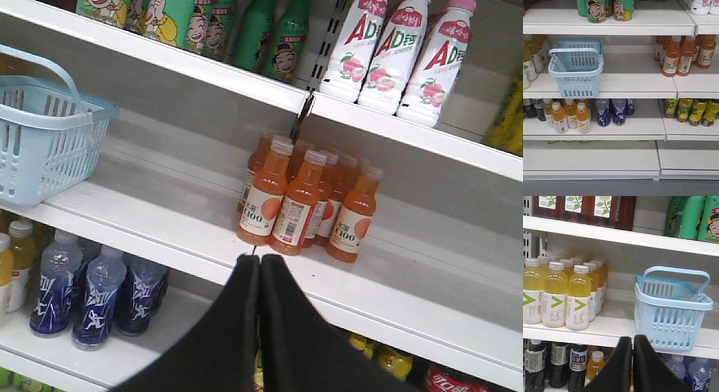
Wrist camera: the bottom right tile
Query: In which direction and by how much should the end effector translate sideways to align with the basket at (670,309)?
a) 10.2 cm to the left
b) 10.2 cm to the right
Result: b
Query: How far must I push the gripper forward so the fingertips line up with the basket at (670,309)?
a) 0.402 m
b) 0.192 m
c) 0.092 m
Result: a
